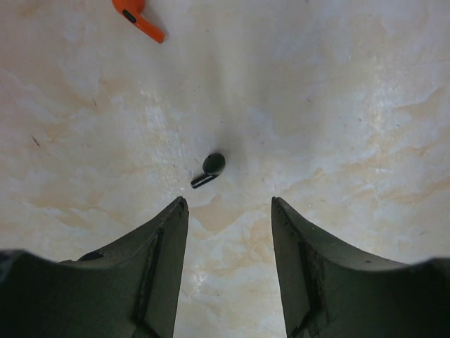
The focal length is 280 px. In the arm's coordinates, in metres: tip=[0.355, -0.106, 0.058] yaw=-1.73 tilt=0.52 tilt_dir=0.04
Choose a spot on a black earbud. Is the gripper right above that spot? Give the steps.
Black earbud: at (214, 162)
Going straight down, the gripper lands at: (237, 176)
Gap right in the image ≈ -0.014 m
Gap up in the image ≈ 0.013 m
Image right, in the arm's axes = (cos(yaw), sin(yaw)) = (cos(-1.73), sin(-1.73)) = (-0.159, -0.987)
Image up, in the arm's axes = (-sin(yaw), cos(yaw)) = (0.987, -0.159)
Move = gap right × image right + gap up × image up = -0.014 × (-0.159, -0.987) + 0.013 × (0.987, -0.159) = (0.015, 0.012) m
Goal = tip + move = (0.355, -0.106) + (0.015, 0.012) = (0.370, -0.094) m
Distance to move = √(0.015² + 0.012²) = 0.019 m
Lined up (within 0.02 m)? 0.019 < 0.02, so yes
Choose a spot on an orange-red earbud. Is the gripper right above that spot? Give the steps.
Orange-red earbud: at (133, 15)
Going straight down, the gripper lands at: (237, 176)
Gap right in the image ≈ -0.053 m
Gap up in the image ≈ 0.096 m
Image right, in the arm's axes = (cos(yaw), sin(yaw)) = (cos(-1.73), sin(-1.73)) = (-0.159, -0.987)
Image up, in the arm's axes = (-sin(yaw), cos(yaw)) = (0.987, -0.159)
Move = gap right × image right + gap up × image up = -0.053 × (-0.159, -0.987) + 0.096 × (0.987, -0.159) = (0.103, 0.037) m
Goal = tip + move = (0.355, -0.106) + (0.103, 0.037) = (0.458, -0.069) m
Distance to move = √(0.103² + 0.037²) = 0.109 m
Lined up (within 0.02 m)? 0.109 ≥ 0.02, so no
